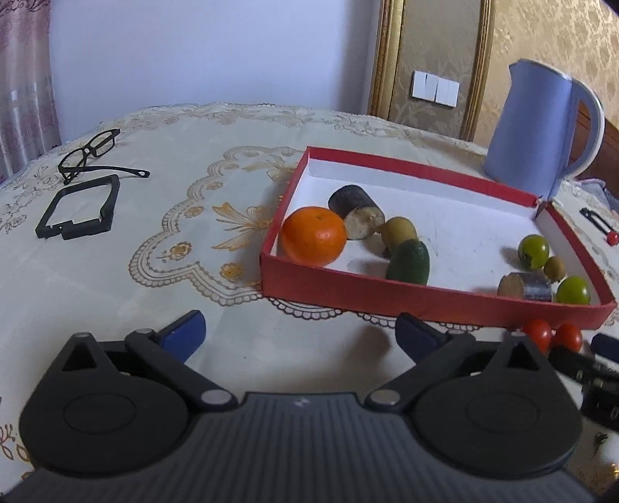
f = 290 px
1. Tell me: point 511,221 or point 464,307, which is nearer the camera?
point 464,307
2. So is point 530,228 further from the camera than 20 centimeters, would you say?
yes
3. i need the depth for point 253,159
34.4 centimeters
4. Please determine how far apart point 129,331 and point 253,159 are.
25.9 centimeters
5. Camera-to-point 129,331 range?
14.0 centimeters
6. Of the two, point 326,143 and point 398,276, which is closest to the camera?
point 398,276
